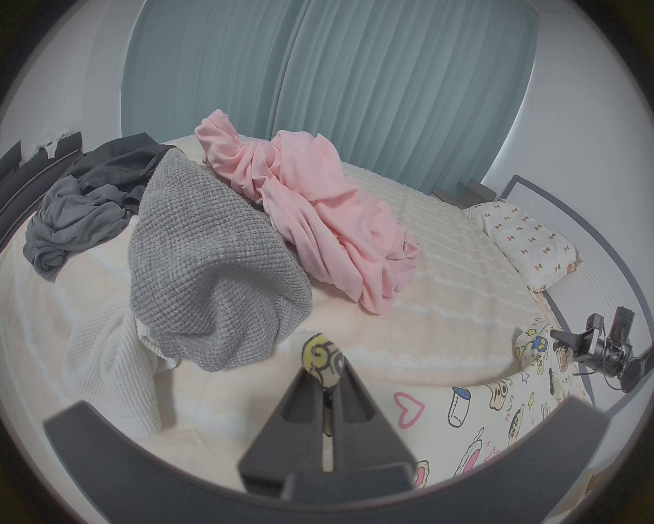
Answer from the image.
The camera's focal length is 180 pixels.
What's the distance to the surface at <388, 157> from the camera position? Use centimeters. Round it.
roughly 110 cm

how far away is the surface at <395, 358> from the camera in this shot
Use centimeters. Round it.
roughly 16 cm

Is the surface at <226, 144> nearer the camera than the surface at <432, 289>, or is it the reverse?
the surface at <226, 144>

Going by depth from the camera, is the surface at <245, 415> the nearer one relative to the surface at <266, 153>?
yes

